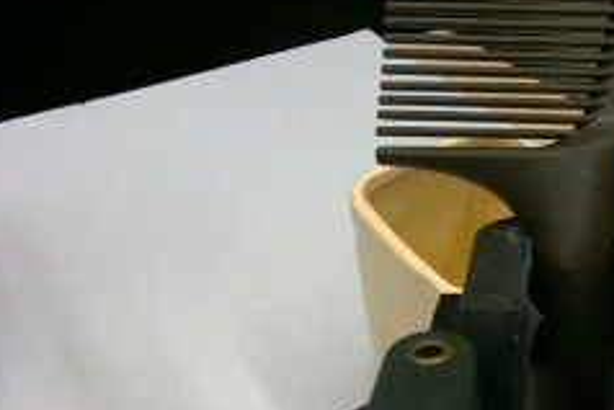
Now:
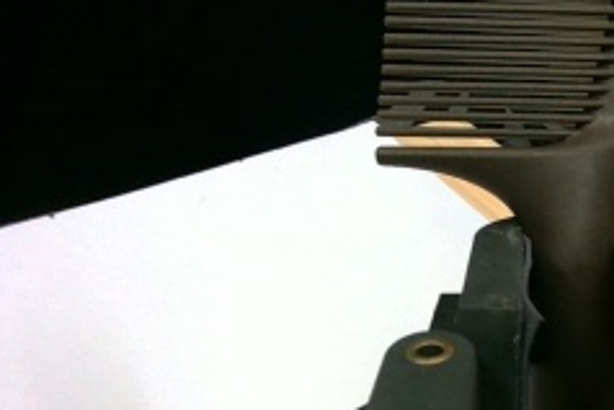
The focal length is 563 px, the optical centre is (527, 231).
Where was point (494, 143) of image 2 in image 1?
moved
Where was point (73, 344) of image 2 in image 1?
[114, 195]
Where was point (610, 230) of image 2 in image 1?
on the gripper
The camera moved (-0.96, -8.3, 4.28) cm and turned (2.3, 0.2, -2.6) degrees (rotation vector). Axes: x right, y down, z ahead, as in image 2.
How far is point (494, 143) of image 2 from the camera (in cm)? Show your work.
Match in image 1: it moved, so can't triangulate
Estimated depth: about 9.4 cm
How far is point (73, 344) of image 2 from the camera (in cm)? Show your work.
Match in image 1: (114, 195)
Lens distortion: small
With the camera's turn undone = (114, 195) rotated by (-2.3, -0.2, 2.6) degrees = (114, 199)
Parallax in y = 199 - 344 = -145 px
Pixels from centre = 199 - 231 = -32 px
Depth = (focal length * move down - pixels from centre * move ahead) / parallax = (563 * (-8.3) - (-32) * 4.28) / (-145) = (-4672.9 - (-136.96)) / (-145) = -4535.94 / (-145) = 31.3 cm
